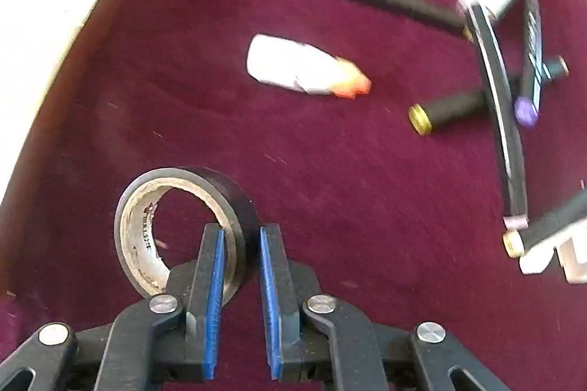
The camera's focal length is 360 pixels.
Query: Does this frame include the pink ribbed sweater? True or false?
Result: False
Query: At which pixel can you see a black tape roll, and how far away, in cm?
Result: (182, 223), 20.1 cm
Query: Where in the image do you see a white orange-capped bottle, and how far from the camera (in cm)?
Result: (303, 68), 20.4 cm
